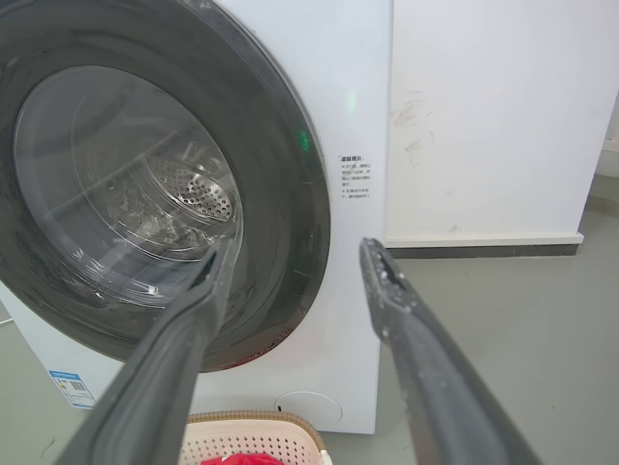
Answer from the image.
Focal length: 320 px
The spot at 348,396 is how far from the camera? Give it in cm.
roughly 51.2 cm

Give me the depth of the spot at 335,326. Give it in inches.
roughly 17.3 in

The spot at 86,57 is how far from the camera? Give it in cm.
roughly 28.2 cm

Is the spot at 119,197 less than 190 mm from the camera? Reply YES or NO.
NO

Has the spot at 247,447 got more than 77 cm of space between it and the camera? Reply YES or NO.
NO

